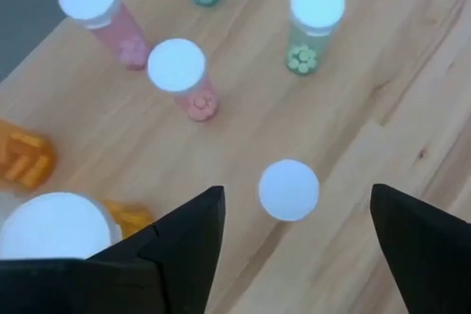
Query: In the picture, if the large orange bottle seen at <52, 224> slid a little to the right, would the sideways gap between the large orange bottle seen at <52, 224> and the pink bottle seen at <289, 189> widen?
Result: No.
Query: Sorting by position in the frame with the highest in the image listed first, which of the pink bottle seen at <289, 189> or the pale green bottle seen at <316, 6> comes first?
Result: The pale green bottle.
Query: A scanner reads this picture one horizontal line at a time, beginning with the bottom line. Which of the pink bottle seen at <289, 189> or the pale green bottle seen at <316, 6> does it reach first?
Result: The pink bottle.
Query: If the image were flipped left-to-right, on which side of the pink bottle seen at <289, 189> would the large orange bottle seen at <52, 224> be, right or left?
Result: Right.
